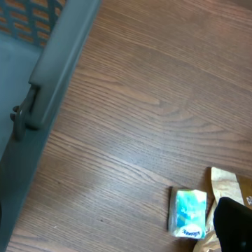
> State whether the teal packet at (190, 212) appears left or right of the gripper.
Right
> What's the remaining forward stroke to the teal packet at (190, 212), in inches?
7.3in
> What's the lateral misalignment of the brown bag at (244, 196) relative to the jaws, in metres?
Right: 0.222m
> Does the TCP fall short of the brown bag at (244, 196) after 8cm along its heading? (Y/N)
Y
